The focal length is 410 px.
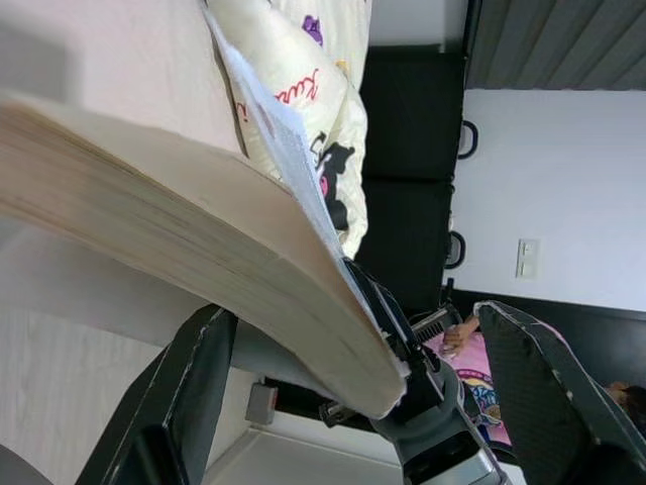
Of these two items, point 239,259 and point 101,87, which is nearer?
point 239,259

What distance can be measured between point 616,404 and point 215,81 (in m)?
0.57

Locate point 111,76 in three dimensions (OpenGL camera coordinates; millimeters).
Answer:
(-199, 152, -381)

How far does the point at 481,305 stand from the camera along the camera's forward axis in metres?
0.11

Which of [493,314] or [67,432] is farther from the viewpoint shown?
[67,432]

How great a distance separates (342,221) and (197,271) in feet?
2.45

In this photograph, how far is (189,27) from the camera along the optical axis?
0.48 metres

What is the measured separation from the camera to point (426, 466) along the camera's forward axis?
0.25 meters

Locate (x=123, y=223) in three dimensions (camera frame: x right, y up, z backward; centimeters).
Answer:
(-4.2, 0.4, -8.6)

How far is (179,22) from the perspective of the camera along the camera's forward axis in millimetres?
457

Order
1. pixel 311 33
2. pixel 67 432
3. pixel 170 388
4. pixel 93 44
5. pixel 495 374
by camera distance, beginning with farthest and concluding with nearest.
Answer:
pixel 67 432, pixel 311 33, pixel 93 44, pixel 495 374, pixel 170 388

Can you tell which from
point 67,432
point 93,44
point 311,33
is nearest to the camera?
point 93,44

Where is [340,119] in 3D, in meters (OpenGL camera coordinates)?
(0.026, 0.229, -0.784)

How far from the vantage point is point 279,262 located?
9.0 centimetres

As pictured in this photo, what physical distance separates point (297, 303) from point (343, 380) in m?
0.03

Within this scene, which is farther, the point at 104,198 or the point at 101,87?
the point at 101,87

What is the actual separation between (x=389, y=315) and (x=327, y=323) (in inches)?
5.84

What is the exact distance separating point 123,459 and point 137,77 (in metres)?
0.43

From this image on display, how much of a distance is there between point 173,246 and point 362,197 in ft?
2.66

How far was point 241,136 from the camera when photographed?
64.7 cm

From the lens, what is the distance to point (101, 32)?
0.36m

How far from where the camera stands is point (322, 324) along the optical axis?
0.10 metres

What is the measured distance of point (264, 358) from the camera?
114mm
